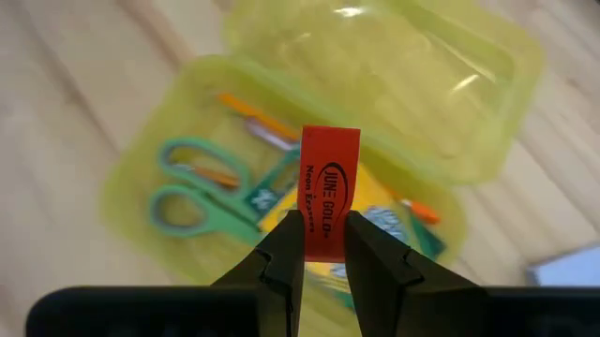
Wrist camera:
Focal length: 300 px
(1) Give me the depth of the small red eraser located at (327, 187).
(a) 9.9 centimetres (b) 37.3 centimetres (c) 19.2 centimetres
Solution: (a) 9.9 centimetres
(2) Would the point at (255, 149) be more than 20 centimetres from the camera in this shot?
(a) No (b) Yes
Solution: (b) Yes
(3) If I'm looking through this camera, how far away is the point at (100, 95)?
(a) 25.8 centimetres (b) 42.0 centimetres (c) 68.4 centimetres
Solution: (a) 25.8 centimetres
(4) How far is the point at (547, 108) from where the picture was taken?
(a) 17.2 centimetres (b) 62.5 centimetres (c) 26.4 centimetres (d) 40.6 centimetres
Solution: (c) 26.4 centimetres
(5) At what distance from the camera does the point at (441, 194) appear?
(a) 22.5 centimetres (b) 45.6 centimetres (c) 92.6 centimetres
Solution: (a) 22.5 centimetres
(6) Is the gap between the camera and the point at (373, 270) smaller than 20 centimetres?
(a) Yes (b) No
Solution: (a) Yes
